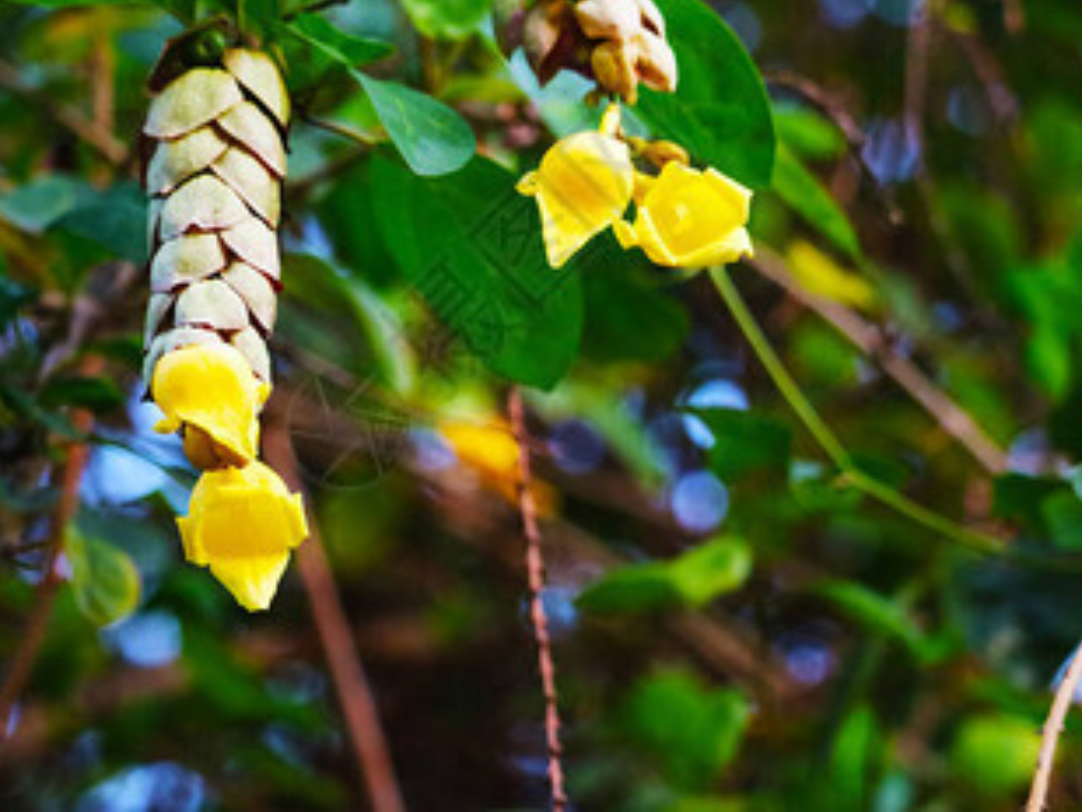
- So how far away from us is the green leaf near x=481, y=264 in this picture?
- I'd say 60.5 cm.
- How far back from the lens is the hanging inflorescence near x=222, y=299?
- About 50.1 cm from the camera.
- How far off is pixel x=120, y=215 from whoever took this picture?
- It's about 65.0 cm away.
